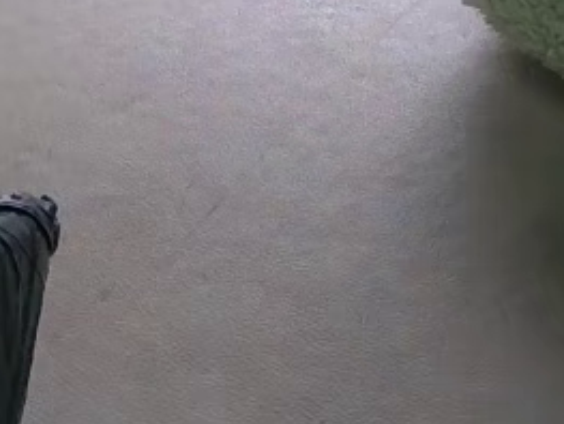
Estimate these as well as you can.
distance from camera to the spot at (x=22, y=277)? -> around 0.092 metres
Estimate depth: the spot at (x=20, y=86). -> around 0.165 metres
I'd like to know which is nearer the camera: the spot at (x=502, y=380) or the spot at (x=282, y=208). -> the spot at (x=502, y=380)
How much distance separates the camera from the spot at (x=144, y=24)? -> around 0.175 metres
